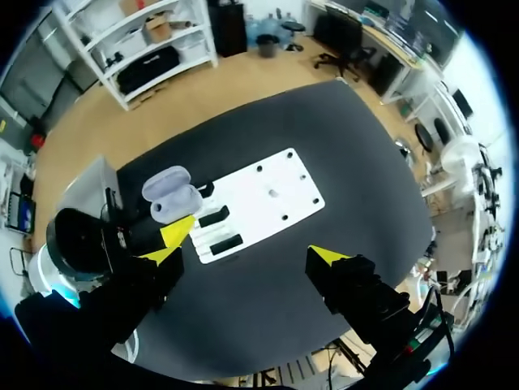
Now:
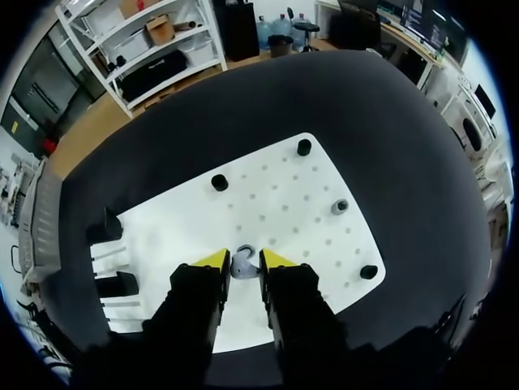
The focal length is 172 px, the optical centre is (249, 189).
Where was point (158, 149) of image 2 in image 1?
[220, 152]
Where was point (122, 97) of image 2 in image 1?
[118, 91]
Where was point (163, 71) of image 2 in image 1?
[157, 67]
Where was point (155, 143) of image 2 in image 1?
[216, 149]
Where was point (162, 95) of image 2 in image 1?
[157, 89]
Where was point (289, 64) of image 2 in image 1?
[283, 102]
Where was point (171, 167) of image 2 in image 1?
[231, 162]
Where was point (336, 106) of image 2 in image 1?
[305, 132]
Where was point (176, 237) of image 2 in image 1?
[242, 191]
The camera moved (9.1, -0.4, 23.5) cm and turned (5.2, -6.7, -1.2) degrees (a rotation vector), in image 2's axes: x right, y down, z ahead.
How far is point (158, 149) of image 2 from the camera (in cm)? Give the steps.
In image 1: (220, 152)
Lens distortion: too large to triangulate
Depth by eye ≈ 18.7 cm
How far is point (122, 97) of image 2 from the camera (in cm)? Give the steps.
In image 1: (118, 91)
Lens distortion: too large to triangulate
Depth by eye ≈ 123.4 cm
